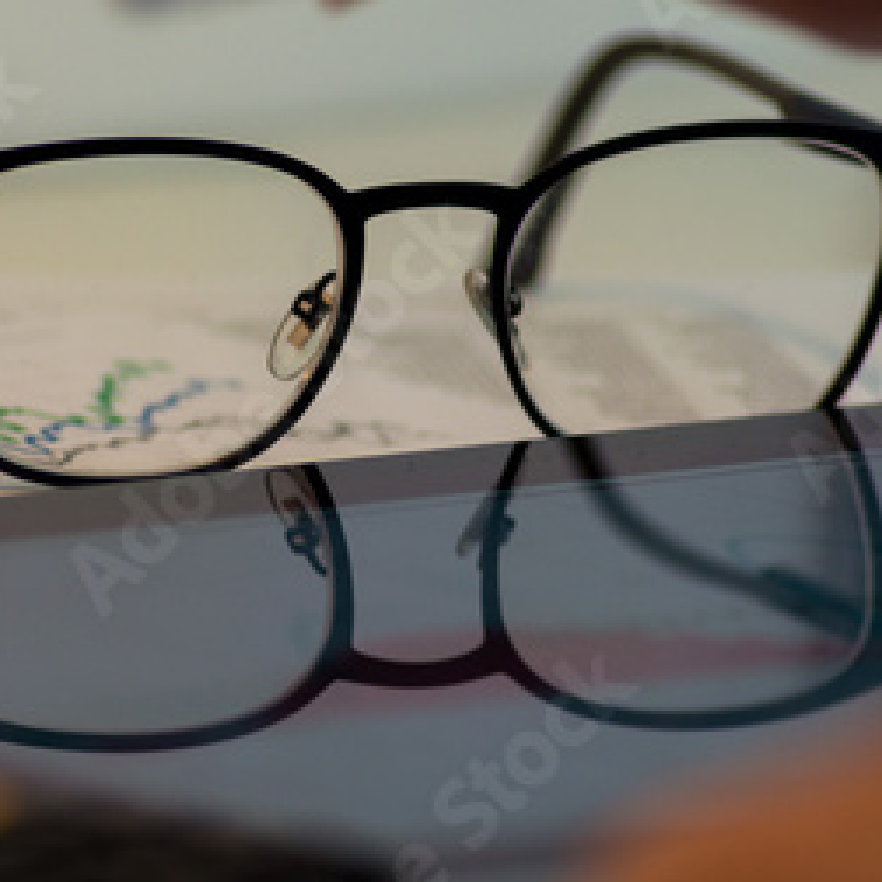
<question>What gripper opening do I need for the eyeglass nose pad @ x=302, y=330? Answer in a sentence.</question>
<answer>The eyeglass nose pad @ x=302, y=330 has a width of 0.6 cm.</answer>
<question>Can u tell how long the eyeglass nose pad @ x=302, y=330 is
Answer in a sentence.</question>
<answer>A ruler laid along the eyeglass nose pad @ x=302, y=330 would read about 1.4 cm.</answer>
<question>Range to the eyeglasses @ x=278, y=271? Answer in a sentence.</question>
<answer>As far as I can tell, the eyeglasses @ x=278, y=271 are 35.6 cm from the camera.</answer>
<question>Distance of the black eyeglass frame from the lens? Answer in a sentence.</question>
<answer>The depth of the black eyeglass frame is 33.7 cm.</answer>
